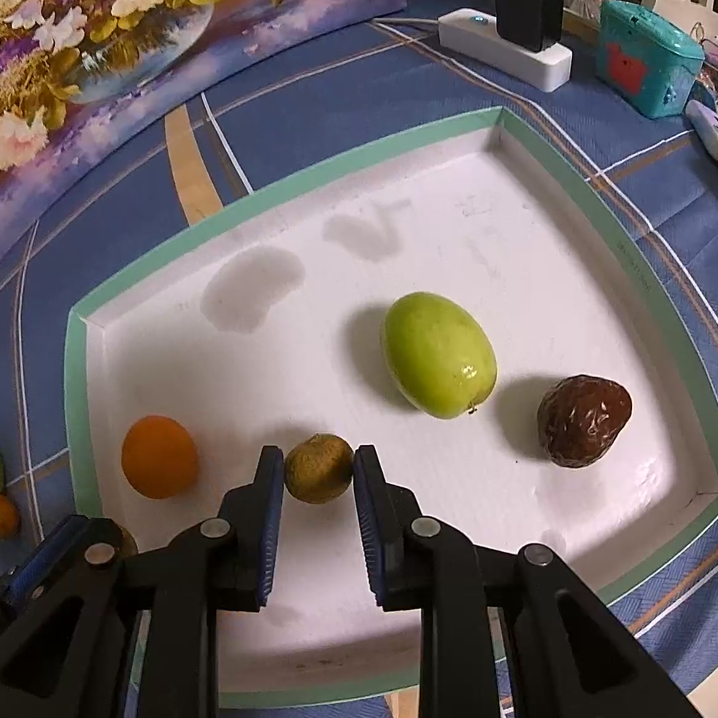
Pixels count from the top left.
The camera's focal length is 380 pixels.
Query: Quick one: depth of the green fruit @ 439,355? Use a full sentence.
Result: The distance from the camera to the green fruit @ 439,355 is 11.9 cm.
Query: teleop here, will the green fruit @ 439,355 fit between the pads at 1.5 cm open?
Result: No
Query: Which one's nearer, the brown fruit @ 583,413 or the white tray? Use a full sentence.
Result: Measured from the camera, the closer of the brown fruit @ 583,413 and the white tray is the brown fruit.
